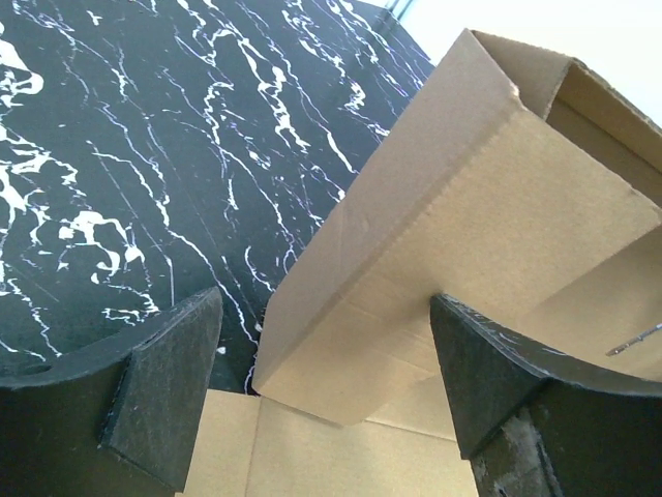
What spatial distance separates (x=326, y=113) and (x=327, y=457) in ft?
1.025

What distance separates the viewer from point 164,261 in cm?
23.3

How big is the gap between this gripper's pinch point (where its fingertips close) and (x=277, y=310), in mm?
74

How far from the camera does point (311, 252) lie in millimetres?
205

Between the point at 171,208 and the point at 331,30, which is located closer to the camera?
the point at 171,208

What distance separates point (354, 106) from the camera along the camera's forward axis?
1.455ft

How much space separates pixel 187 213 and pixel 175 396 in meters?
0.173

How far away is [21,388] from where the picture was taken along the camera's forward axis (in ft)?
0.181

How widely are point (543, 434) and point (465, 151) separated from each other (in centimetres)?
7.0

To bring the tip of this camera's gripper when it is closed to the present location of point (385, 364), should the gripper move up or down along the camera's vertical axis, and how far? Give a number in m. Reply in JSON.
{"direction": "down", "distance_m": 0.031}

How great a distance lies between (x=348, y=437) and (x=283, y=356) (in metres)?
0.082

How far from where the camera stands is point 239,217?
0.911 ft

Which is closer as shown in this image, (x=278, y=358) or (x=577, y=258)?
(x=577, y=258)

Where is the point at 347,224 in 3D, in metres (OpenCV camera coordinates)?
(0.006, -0.012, 0.171)

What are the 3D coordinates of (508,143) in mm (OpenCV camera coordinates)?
(45, -28, 103)

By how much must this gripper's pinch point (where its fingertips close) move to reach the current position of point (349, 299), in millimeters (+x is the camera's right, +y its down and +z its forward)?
(8, -2, 0)

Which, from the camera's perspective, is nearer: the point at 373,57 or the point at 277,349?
the point at 277,349

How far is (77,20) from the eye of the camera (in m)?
0.300

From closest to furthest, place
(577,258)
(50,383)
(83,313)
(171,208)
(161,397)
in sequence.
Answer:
(50,383) < (161,397) < (577,258) < (83,313) < (171,208)

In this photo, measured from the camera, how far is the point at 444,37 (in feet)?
2.282

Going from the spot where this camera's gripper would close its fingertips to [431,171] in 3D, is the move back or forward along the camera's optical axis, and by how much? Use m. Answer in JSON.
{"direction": "back", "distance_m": 0.029}

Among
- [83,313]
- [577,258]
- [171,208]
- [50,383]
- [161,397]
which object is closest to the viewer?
[50,383]

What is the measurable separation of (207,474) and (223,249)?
0.420 ft

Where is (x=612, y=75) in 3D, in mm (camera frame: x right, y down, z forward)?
(387, -244, 550)

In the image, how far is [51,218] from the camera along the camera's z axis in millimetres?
213

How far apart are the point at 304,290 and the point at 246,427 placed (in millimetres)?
80

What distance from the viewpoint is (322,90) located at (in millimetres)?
426
